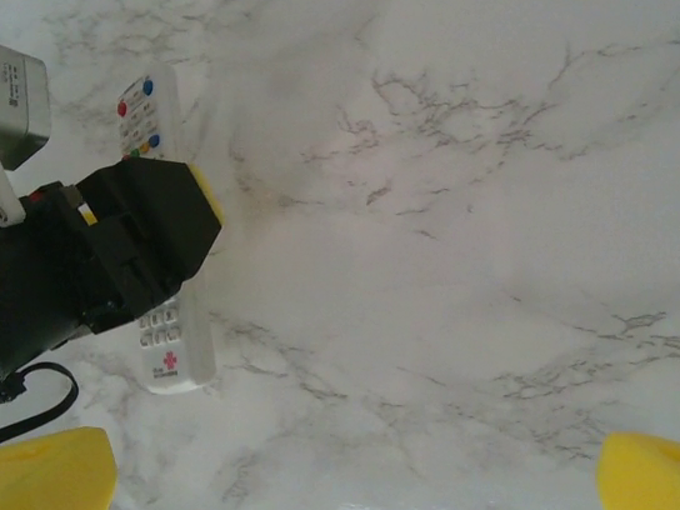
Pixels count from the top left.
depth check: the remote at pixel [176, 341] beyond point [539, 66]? yes
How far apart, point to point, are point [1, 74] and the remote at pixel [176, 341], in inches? roughly 5.6 inches
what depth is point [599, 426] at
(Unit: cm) roughly 19.6 centimetres
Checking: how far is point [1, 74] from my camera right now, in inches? roughly 8.4 inches
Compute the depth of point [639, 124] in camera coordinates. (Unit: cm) roughly 19.4 centimetres
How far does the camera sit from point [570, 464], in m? roughly 0.200 metres
